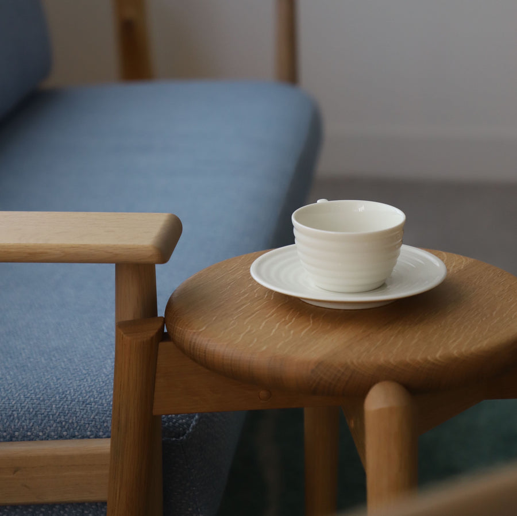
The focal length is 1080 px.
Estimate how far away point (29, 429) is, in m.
0.937
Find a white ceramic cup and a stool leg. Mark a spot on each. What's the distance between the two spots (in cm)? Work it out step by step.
White ceramic cup: at (348, 242), depth ≈ 80.8 cm
Stool leg: at (389, 443), depth ≈ 75.0 cm
Gap in the image plane ≈ 14.2 cm
Depth gap = 80.8 - 75.0 = 5.8 cm
Total distance = √(gap in the image plane² + depth gap²) = √(14.2² + 5.8²) = 15.3 cm
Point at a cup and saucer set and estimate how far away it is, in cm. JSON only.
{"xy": [348, 258], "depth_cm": 81.0}
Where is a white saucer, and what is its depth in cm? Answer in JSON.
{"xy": [393, 289], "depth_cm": 83.4}
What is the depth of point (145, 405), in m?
0.850
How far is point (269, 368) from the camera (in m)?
0.766
